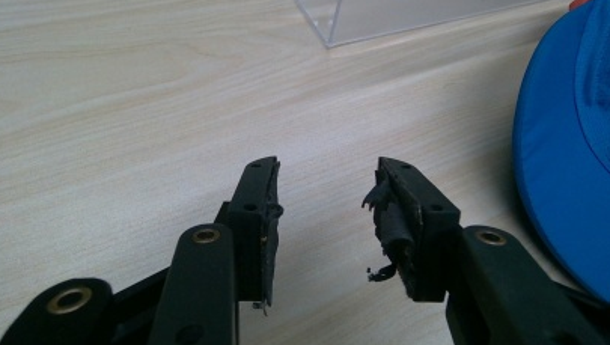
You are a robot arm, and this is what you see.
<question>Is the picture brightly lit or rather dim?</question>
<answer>rather dim</answer>
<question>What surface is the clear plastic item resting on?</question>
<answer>a light wooden table</answer>
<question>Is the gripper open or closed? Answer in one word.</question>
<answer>open</answer>
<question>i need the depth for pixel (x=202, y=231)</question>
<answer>71 mm.</answer>
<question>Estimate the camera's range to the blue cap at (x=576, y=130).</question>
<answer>161 mm.</answer>
